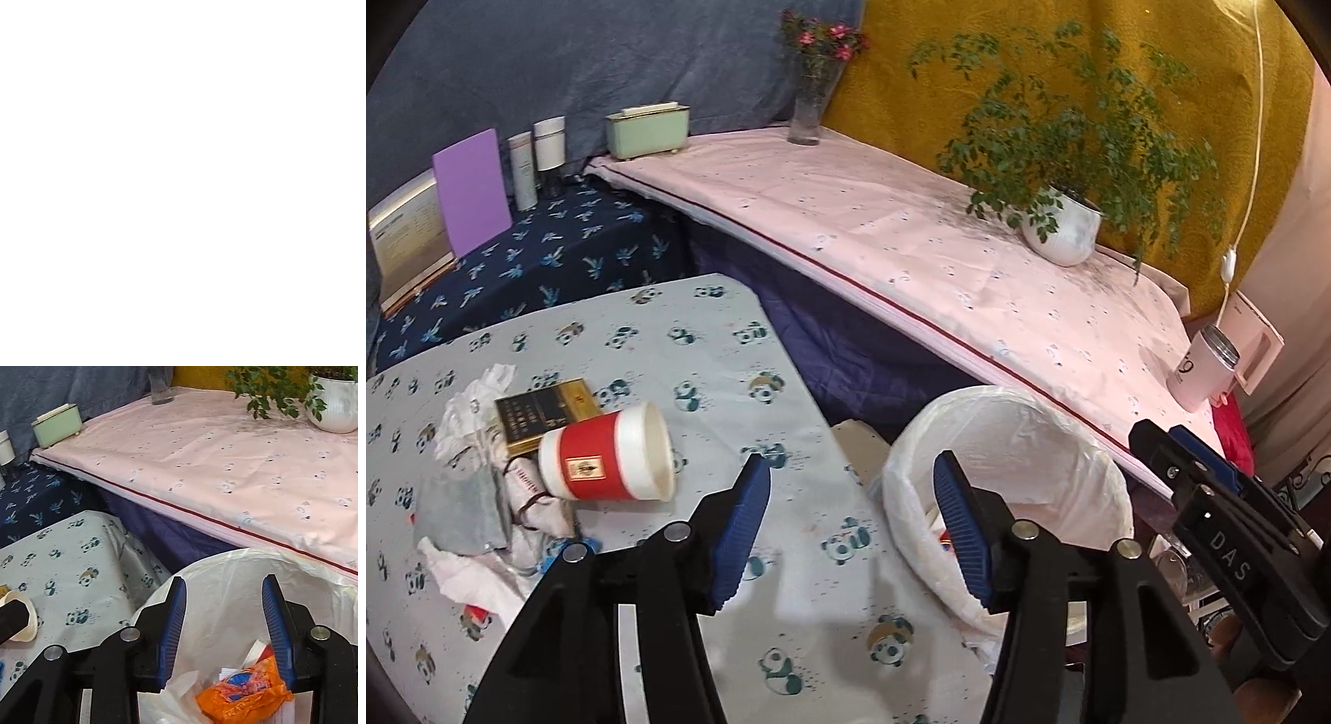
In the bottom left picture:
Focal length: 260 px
- camera range to the flower vase seen at 159,375: 937 millimeters
- less depth (the point at 25,377 vs the pink-covered table seen at 286,481): the pink-covered table seen at 286,481
- foreground pick, the potted plant seen at 337,405 vs the green box seen at 57,430: the potted plant
- est. distance the green box seen at 57,430 to the potted plant seen at 337,405: 898 millimeters
- far object the point at 61,489 vs the point at 246,575: the point at 61,489
